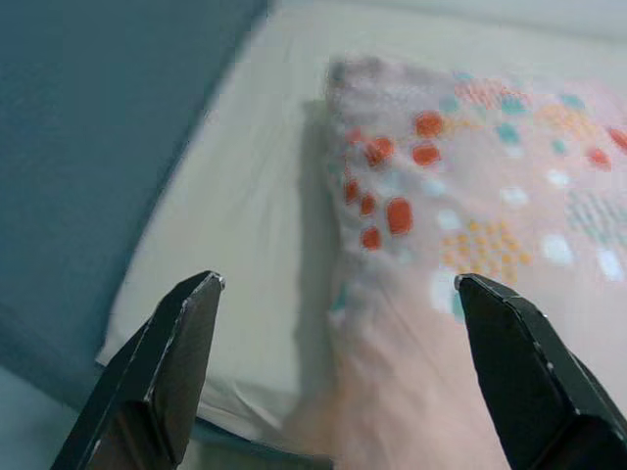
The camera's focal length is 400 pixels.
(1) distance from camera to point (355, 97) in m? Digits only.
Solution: 0.50
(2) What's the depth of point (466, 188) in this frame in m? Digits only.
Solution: 0.34
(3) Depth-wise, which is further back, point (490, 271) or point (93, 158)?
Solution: point (93, 158)
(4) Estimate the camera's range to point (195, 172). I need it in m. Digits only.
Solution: 0.57
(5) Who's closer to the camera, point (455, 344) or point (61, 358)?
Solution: point (455, 344)
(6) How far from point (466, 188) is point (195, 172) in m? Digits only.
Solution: 0.38
